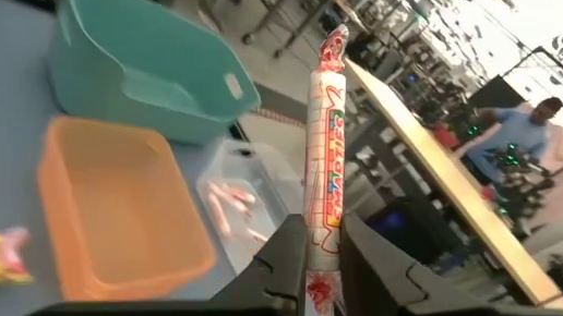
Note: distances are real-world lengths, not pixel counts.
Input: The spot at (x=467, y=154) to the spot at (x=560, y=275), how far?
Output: Roughly 115.5 centimetres.
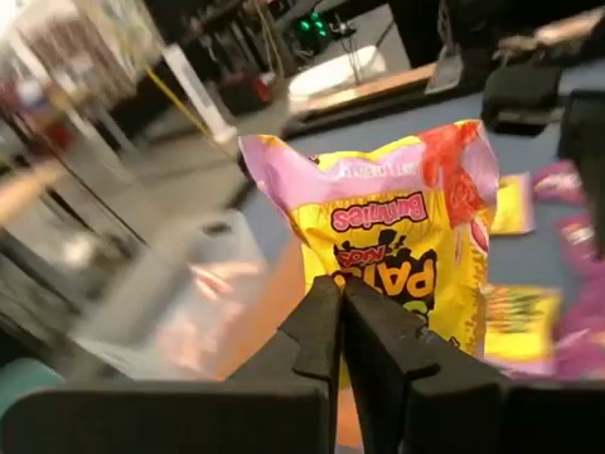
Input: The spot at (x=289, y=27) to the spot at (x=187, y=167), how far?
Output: Roughly 180.8 centimetres.
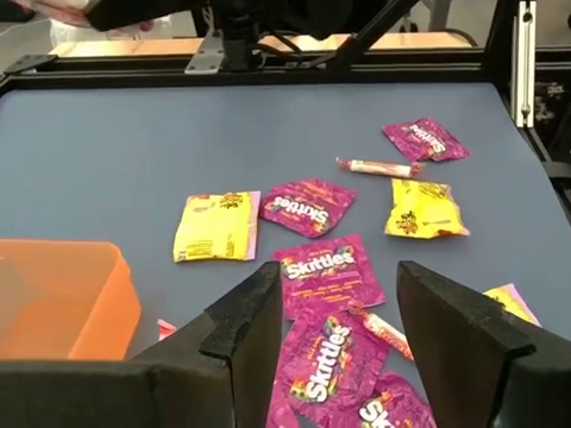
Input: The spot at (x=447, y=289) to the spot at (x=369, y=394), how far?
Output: Roughly 20.4 centimetres.
